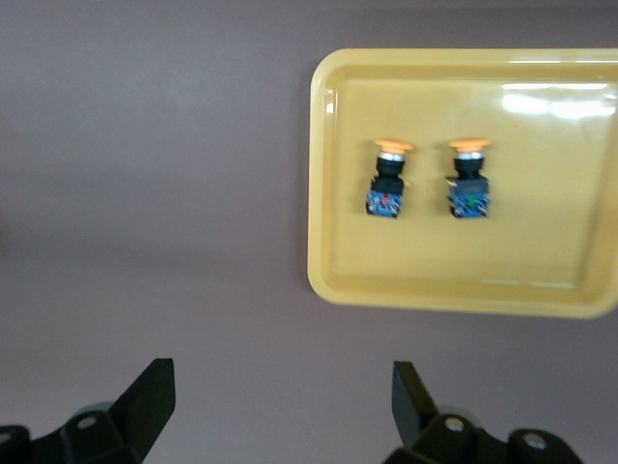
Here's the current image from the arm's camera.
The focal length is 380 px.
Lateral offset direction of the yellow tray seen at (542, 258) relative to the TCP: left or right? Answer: Right
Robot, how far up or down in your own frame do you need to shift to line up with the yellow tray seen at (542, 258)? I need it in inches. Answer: 0.1in up
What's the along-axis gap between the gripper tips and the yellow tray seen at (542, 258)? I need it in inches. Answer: 9.8in
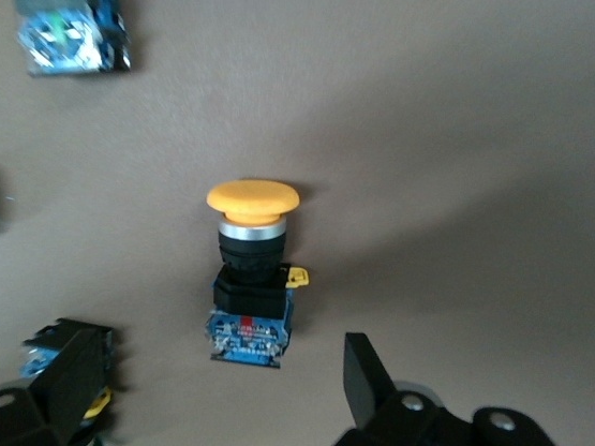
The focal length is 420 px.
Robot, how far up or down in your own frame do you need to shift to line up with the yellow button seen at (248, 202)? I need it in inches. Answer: 2.1in up
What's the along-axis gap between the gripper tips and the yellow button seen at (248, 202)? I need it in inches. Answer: 0.5in
